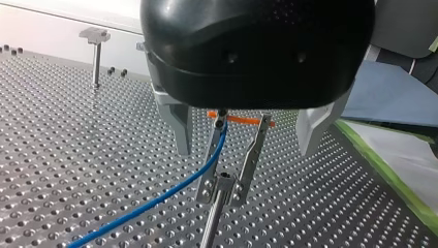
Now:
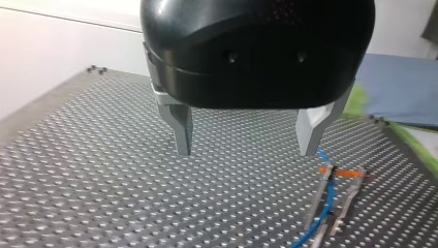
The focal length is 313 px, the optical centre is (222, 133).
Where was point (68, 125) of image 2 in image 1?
out of view
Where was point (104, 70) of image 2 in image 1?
[19, 51]
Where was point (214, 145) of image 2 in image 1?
[135, 128]
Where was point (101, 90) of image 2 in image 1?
[9, 69]
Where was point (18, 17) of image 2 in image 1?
out of view
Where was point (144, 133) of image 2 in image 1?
[49, 114]
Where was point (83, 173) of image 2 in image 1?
out of view
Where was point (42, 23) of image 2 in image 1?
out of view
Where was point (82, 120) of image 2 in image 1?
out of view
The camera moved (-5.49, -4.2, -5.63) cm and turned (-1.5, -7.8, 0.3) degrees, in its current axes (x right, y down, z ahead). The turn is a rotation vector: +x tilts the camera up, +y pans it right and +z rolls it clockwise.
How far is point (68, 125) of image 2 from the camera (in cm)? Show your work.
Same point in image 1: out of view, so can't triangulate
Depth by eye ≈ 55.0 cm
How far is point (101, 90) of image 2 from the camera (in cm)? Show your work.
Same point in image 1: (9, 69)
Lens distortion: small
With the camera's turn undone = (9, 69) rotated by (1.5, 7.8, -0.3) degrees = (65, 67)
Disparity in x = 65 - 101 = -36 px
Pixels from centre = 65 - 222 = -157 px
Depth = (focal length × move right - pixels from centre × move ahead) / disparity = (313 × (-5.49) - (-157) × (-5.63)) / (-36) = (-1718.37 - 883.91) / (-36) = -2602.28 / (-36) = 72.3 cm
